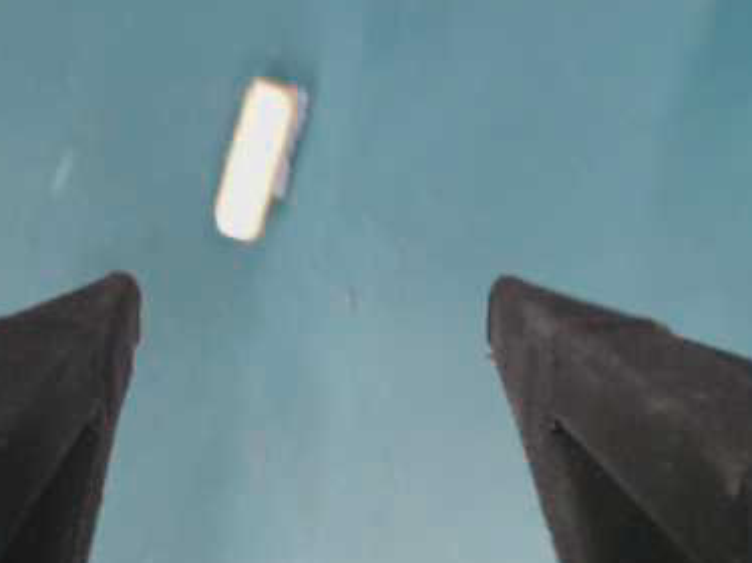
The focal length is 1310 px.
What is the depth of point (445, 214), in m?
0.220
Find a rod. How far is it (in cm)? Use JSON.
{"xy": [260, 157], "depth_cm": 20.8}
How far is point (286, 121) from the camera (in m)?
0.207
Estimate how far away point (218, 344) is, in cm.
22.2
